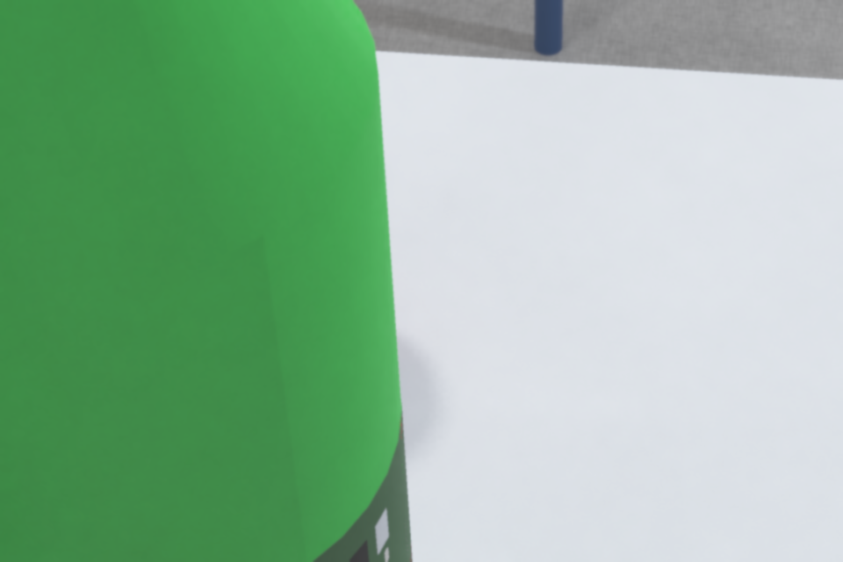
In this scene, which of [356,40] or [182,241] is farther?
[356,40]

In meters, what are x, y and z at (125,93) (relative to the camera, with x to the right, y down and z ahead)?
(-0.039, -0.025, 0.258)

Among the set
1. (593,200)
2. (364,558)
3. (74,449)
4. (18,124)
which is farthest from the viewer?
(593,200)

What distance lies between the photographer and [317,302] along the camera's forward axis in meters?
0.289

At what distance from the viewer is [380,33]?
1.940 metres

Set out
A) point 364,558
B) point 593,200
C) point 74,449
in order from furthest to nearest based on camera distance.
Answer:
point 593,200 > point 364,558 > point 74,449

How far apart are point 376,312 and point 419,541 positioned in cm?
21.9

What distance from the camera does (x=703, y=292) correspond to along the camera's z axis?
0.580 m

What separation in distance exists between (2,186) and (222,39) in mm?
36

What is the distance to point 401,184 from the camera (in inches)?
24.35

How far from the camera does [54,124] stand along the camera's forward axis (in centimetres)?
25.7

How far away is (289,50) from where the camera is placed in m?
0.273

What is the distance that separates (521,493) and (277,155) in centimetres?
27.5

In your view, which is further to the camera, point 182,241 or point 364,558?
point 364,558

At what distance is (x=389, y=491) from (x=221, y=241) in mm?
89

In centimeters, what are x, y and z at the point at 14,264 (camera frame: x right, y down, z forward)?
(-5.5, -0.2, 26.3)

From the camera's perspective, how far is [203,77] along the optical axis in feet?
0.860

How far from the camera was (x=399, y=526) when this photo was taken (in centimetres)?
35.7

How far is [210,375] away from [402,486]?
8.1cm

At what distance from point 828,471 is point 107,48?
0.326 m

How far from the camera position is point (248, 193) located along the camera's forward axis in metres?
0.268

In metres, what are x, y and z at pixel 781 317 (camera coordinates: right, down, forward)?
(0.106, 0.011, 0.572)

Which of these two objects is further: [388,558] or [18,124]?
[388,558]
